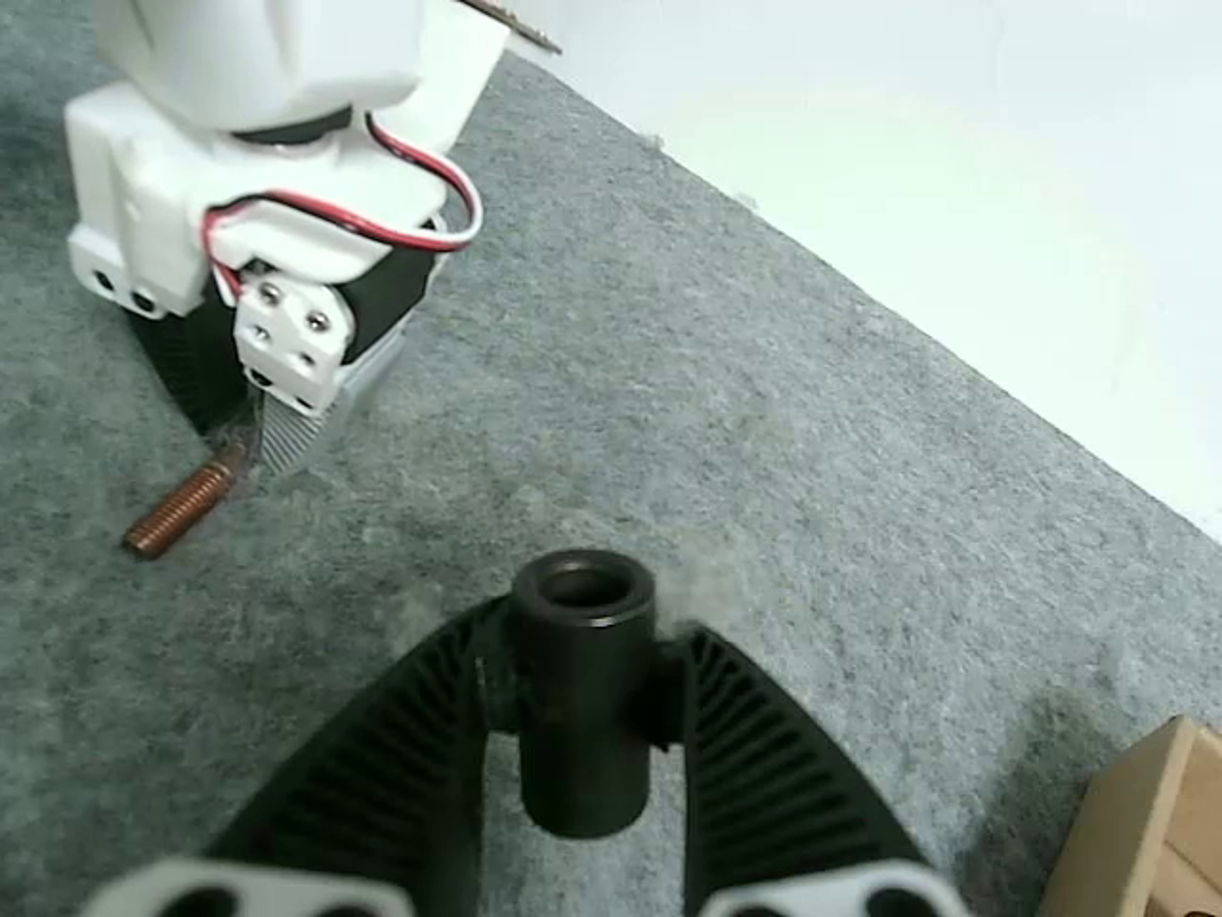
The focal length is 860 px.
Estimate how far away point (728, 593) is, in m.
0.270
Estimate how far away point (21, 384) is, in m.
0.225
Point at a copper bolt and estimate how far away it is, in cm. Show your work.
Location: (205, 488)
Edges: (134, 552), (245, 453)
Span in the image = sqrt((245 - 134)**2 + (552 - 453)**2) = 149 px
Physical span ~ 3.6 cm
Distance = focal length * physical span / span in the image = 860 * 3.6 / 149 = 20.8 cm
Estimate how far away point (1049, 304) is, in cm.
41.5
